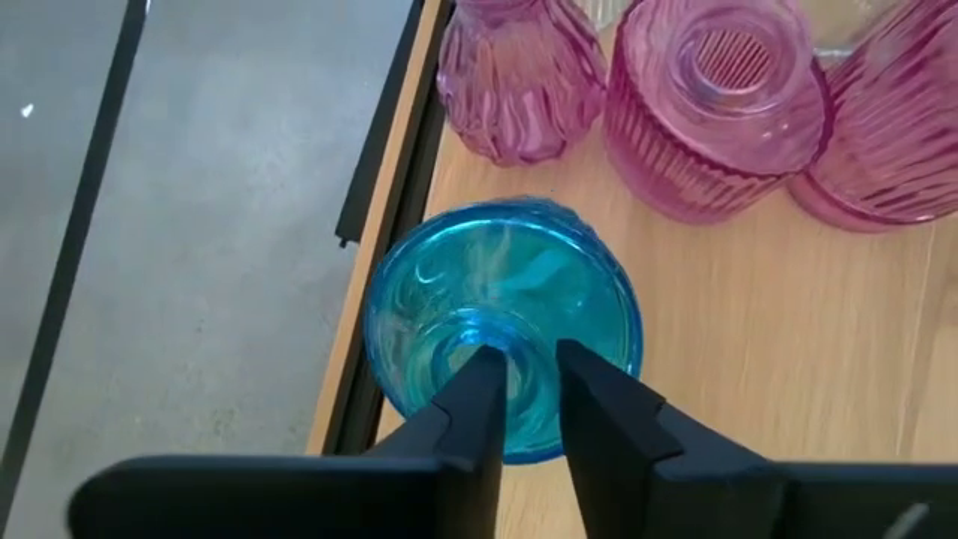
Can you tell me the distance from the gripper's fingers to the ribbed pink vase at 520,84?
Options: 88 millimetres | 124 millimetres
88 millimetres
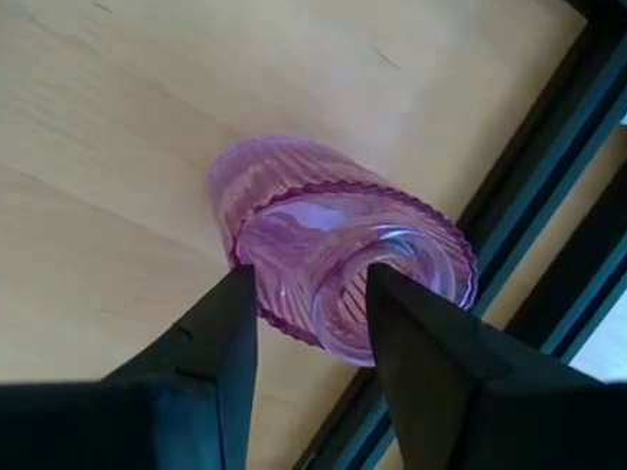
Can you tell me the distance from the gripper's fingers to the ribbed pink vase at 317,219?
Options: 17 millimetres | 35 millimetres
17 millimetres
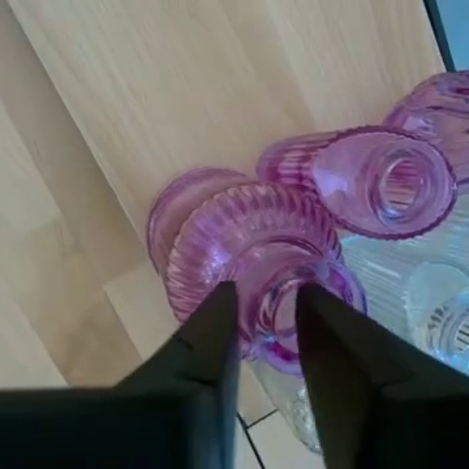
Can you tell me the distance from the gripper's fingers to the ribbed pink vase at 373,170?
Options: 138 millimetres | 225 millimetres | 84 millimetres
84 millimetres
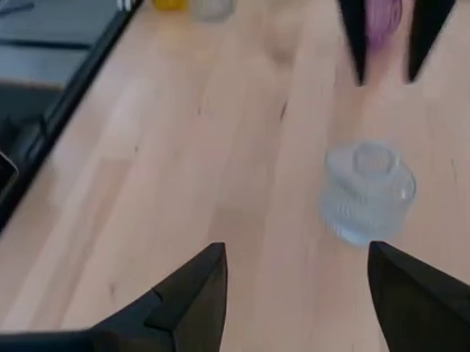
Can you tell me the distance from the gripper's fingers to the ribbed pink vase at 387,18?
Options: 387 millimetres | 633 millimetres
387 millimetres
